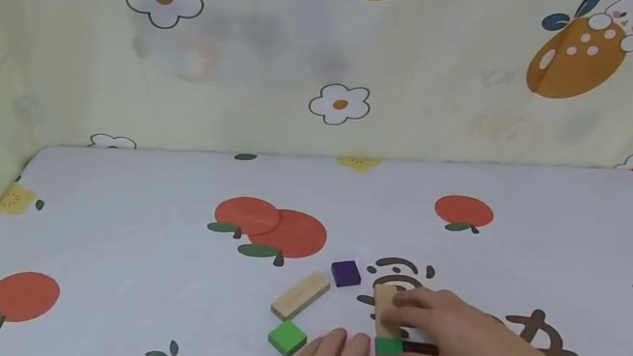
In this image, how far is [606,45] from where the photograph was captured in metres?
0.651

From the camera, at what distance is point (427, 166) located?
31.24 inches

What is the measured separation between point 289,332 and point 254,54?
387 mm

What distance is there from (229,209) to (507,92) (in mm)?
448

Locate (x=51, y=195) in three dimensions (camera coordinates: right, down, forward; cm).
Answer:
(-38.4, 2.8, 66.9)

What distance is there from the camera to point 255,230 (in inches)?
25.56

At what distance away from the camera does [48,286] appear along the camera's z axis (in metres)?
0.553

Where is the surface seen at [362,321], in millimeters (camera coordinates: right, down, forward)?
(51, 180, 546)

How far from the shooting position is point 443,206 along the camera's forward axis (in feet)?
2.365

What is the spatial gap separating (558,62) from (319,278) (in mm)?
462

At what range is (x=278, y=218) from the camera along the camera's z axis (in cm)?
67.1

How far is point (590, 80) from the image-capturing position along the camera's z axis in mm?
700

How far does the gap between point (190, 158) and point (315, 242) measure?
271mm

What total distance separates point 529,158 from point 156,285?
630mm

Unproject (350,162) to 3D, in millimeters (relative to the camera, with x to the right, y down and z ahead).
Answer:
(55, -28, 784)

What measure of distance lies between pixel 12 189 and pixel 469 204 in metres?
0.675

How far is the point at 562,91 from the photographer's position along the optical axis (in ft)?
2.334

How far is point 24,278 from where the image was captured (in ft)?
1.828
